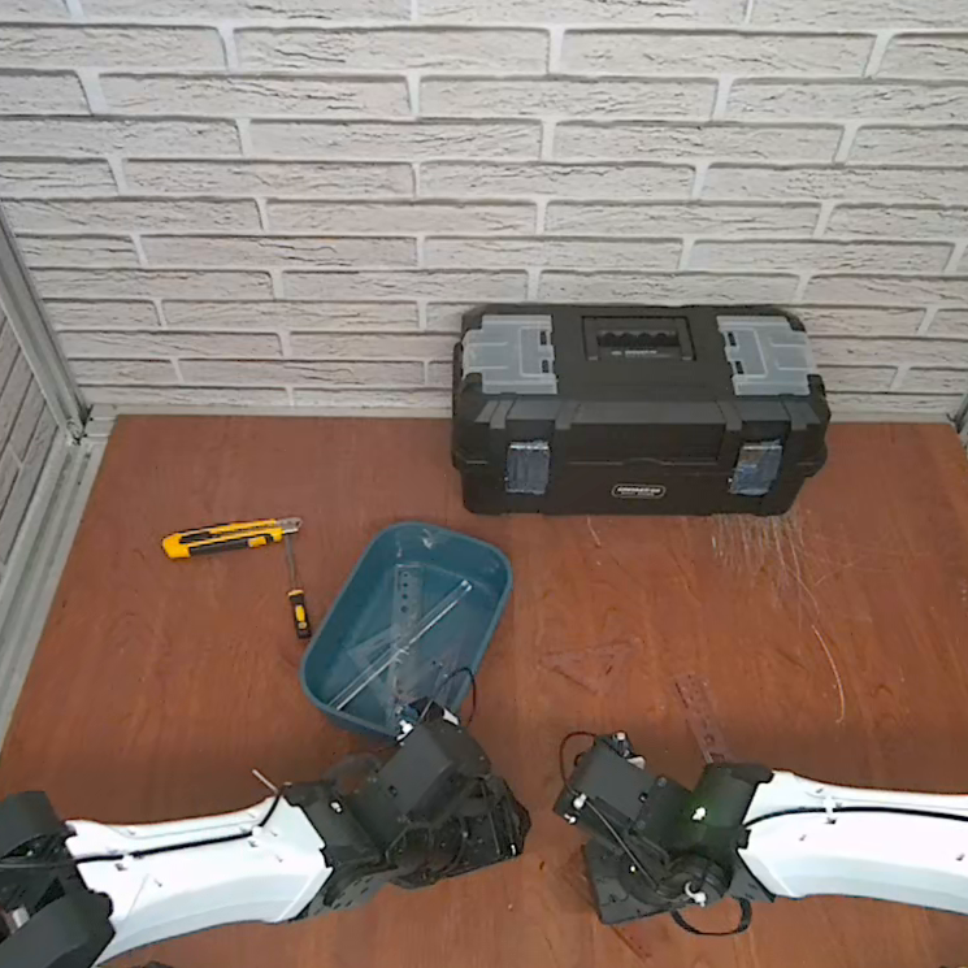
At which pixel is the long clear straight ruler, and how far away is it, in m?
(455, 597), 1.051 m
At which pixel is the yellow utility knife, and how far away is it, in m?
(204, 539), 1.089 m
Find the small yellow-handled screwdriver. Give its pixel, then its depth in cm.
(296, 595), 105.0 cm
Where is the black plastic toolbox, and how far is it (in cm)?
(568, 411), 100.1 cm
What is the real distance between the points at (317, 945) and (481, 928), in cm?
14.5
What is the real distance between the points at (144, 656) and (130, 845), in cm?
53.6
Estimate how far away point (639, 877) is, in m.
0.727
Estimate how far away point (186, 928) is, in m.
0.531
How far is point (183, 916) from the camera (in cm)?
51.9
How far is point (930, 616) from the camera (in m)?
1.048
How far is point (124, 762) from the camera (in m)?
0.930
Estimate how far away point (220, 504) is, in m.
1.145
